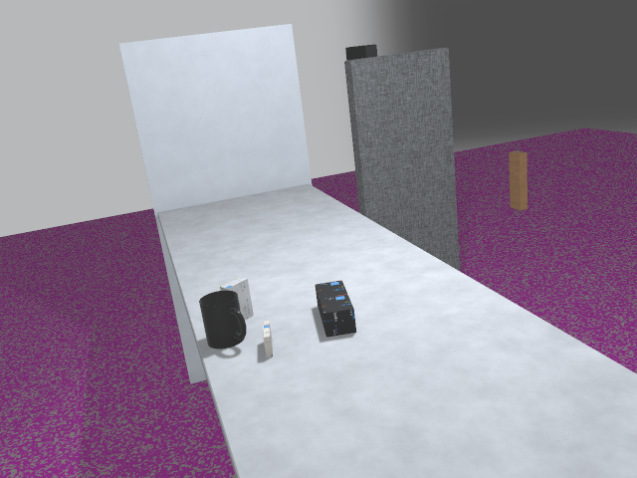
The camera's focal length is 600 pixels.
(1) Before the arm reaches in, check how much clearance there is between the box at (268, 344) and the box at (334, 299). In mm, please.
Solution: 98 mm
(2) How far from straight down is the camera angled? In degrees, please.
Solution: 72°
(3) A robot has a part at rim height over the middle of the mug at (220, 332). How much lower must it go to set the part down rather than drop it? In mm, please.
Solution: 81 mm
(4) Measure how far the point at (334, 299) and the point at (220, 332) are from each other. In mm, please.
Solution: 220 mm
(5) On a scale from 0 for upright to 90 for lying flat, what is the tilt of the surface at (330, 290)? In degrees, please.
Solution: 90°
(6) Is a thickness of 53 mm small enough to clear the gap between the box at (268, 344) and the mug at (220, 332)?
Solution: nope
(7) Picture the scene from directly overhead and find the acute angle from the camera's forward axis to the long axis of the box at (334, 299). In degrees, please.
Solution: 4°
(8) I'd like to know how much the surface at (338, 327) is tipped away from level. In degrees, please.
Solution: 90°
